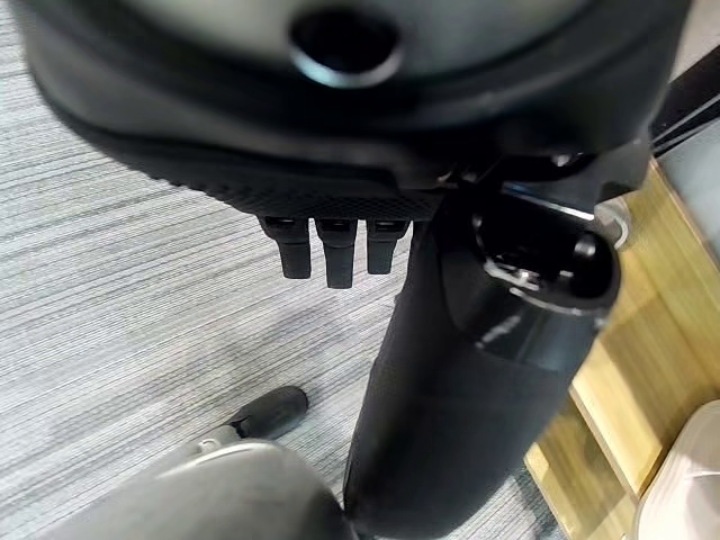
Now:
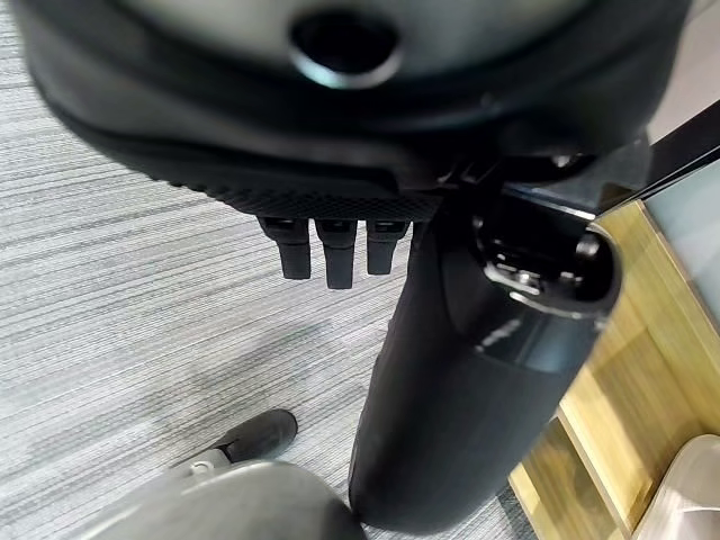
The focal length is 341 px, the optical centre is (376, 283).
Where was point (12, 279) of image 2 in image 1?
[23, 268]
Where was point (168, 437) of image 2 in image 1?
[183, 415]
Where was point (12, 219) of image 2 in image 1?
[18, 210]
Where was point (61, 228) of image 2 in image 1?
[66, 216]
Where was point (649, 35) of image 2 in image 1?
on the gripper
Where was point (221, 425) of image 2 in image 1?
[233, 403]
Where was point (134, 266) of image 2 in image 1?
[139, 250]
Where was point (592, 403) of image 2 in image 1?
[600, 370]
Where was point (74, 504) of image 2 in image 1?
[98, 480]
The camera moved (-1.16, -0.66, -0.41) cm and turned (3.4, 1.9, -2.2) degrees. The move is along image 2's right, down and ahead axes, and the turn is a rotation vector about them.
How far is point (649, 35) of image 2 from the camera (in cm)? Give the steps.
Match in image 1: it moves with the camera, so can't triangulate
Estimated depth ~ 4.3 cm
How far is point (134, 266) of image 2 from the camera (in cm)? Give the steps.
Match in image 1: (139, 250)
Lens distortion: small
Without the rotation = (139, 250) rotated by (-3.4, -1.9, 2.2) degrees = (124, 260)
Parallax in x = 124 - 134 = -10 px
Pixels from centre = 124 - 376 = -252 px
Depth = (focal length * move right - pixels from centre * move ahead) / parallax = (341 * (-1.16) - (-252) * (-0.41)) / (-10) = (-395.56 - 103.32) / (-10) = -498.88 / (-10) = 49.9 cm
